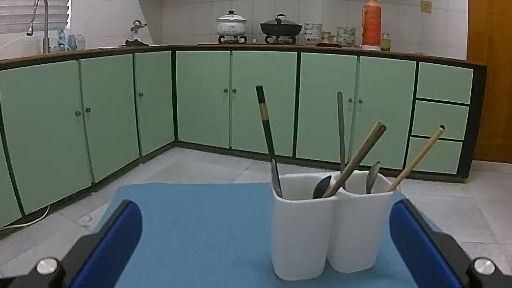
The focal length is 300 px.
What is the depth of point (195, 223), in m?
0.473
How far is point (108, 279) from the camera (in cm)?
8.2
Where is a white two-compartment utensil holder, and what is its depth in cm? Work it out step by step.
Position in the image: (301, 226)
Edges: (271, 226), (332, 226)
Span in the image = 332 - 271 = 61 px
Physical span ~ 7.1 cm
Depth = focal length * physical span / span in the image = 300 * 7.1 / 61 = 34.9 cm
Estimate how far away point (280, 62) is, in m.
1.906
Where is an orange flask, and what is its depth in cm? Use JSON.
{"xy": [372, 11], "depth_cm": 170.1}
